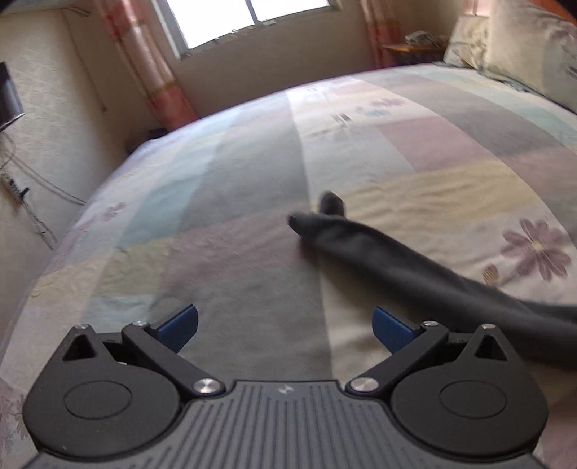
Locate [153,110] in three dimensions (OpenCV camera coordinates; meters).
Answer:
(-1.156, -1.157, 1.927)

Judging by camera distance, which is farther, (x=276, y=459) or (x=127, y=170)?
(x=127, y=170)

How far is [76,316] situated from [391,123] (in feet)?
2.503

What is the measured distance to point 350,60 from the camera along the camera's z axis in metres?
1.805

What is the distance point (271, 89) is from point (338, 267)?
2.135 m

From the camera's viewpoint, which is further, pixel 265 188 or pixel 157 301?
pixel 265 188

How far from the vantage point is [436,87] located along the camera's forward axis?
693mm

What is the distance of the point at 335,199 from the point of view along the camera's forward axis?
0.326m

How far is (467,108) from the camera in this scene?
0.511m

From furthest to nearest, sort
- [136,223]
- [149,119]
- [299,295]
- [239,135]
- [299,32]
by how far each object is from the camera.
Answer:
[149,119] > [299,32] > [239,135] > [136,223] > [299,295]

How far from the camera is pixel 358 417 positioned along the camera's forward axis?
48mm

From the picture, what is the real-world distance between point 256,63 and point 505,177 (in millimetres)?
2134

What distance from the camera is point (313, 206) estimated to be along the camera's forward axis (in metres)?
0.387

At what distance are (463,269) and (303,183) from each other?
0.284 meters

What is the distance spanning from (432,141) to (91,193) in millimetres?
1988

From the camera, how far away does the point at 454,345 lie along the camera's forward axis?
7.8cm

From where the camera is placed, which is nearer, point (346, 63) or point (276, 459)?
point (276, 459)

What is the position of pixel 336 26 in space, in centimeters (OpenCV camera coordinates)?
(40.7, -176.2, 162.8)

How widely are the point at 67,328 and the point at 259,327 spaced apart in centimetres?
40.0

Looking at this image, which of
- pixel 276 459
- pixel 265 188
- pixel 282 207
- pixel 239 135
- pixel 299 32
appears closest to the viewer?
pixel 276 459

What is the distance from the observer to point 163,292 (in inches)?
13.86

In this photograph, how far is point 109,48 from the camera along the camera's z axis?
1469 mm

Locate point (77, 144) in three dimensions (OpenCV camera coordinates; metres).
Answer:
(-1.494, -0.711, 1.397)
